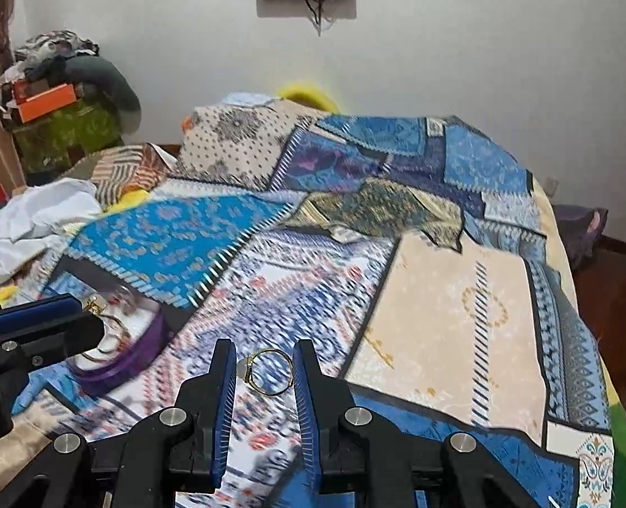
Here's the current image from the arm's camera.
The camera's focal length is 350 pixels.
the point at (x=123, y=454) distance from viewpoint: 5.6 centimeters.
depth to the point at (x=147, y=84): 146.3 centimeters.
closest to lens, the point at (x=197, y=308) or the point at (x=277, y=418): The point at (x=277, y=418).
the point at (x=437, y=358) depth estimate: 24.1 centimeters.
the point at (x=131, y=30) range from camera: 128.1 centimeters.
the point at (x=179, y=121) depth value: 158.4 centimeters.
